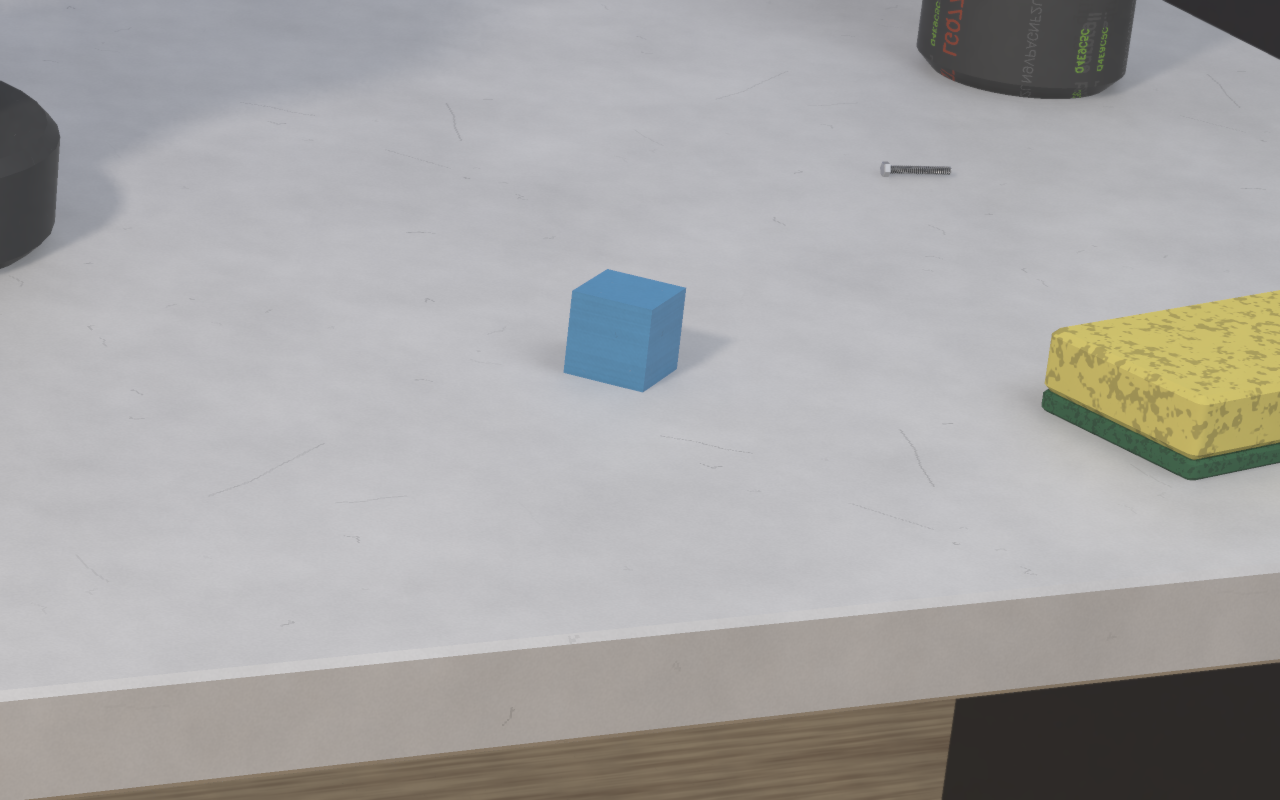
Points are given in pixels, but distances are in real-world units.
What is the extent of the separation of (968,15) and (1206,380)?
0.374 m

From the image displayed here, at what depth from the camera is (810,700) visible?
3.691 ft

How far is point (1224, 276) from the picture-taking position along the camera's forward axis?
141.8cm

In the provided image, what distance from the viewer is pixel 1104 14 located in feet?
5.205

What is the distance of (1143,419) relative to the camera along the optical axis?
1245 millimetres

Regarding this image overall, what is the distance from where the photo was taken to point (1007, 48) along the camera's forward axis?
1.583m

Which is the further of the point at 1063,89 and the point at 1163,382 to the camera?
the point at 1063,89

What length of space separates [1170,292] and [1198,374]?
15.4 centimetres

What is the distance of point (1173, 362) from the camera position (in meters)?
1.252

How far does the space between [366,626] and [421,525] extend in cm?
7.1

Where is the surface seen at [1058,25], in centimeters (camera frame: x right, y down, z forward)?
(15.1, -13.5, 158.0)

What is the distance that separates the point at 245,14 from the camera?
1588mm

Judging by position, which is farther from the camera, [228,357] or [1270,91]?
[1270,91]

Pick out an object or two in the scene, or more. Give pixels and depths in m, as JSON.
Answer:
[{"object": "sponge", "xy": [1176, 384], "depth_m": 1.235}]

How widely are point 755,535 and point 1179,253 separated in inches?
12.70

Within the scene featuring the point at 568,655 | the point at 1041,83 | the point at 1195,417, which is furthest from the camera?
the point at 1041,83

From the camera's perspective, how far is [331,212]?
1382 millimetres

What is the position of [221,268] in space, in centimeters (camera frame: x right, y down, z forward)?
(-12.6, -4.0, 131.9)
